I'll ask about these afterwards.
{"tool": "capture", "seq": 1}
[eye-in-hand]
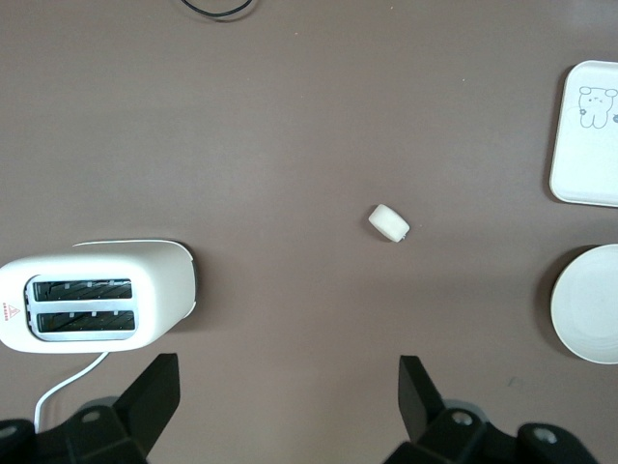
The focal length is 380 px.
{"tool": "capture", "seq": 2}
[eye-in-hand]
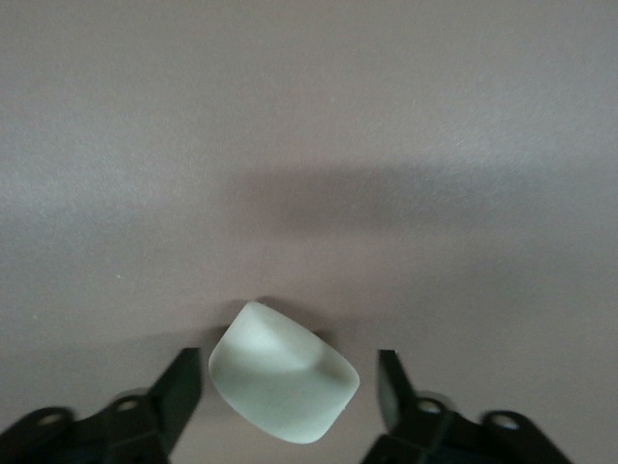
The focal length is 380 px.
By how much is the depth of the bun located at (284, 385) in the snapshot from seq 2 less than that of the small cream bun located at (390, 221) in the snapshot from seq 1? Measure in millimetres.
436 millimeters

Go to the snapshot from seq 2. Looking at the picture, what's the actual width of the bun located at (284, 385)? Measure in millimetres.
56 millimeters

